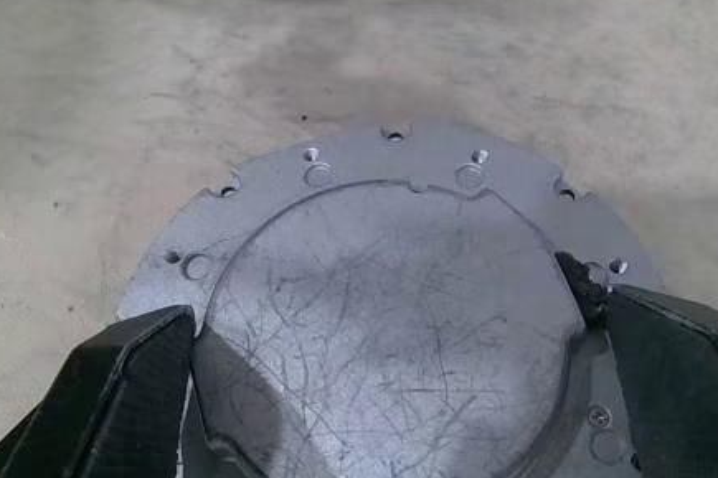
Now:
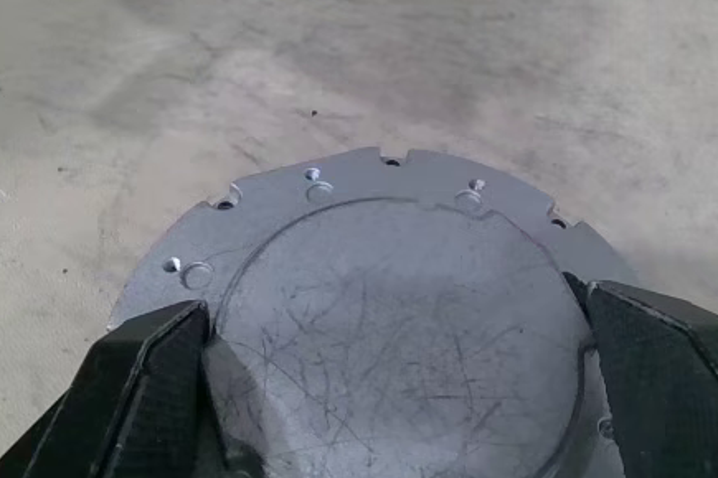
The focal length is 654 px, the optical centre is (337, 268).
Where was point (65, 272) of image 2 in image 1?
[70, 310]
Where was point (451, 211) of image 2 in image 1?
moved
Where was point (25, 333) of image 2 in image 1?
[38, 376]
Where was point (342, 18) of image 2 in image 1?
[325, 13]
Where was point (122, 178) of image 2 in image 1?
[118, 207]
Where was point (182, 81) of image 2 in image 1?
[168, 98]
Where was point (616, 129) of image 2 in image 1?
[618, 101]
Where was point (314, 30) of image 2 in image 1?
[297, 29]
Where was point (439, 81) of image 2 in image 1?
[430, 69]
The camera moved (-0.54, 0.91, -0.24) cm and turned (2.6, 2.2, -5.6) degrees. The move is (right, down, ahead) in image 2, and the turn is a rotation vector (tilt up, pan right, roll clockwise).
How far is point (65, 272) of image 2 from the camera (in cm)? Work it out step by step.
Same point in image 1: (70, 310)
Lens distortion: small
Without the rotation = (70, 310) rotated by (-2.6, -2.2, 5.6) degrees = (35, 313)
Shift in y = 313 − 272 = 41 px
Pixels from centre = 313 − 268 = 45 px
Depth = (focal length × move down − pixels from centre × move ahead) / shift = (654 × 0.91 − 45 × (-0.24)) / 41 = (595.14 − (-10.8)) / 41 = 605.94 / 41 = 14.8 cm
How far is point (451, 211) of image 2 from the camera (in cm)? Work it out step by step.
Same point in image 1: it moved, so can't triangulate
Depth by eye ≈ 11.0 cm
